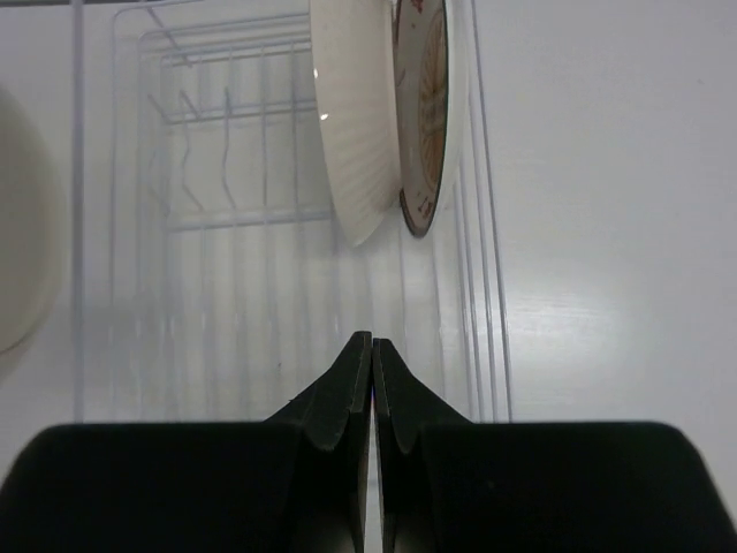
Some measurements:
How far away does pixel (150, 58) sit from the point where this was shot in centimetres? 46.3 cm
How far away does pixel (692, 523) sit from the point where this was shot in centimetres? 2.9 cm
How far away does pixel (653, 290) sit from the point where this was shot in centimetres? 40.3 cm
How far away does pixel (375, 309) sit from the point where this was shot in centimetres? 42.0 cm
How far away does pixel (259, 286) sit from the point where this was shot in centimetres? 43.1 cm
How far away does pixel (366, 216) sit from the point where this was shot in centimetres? 32.8 cm
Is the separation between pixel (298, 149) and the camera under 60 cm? yes
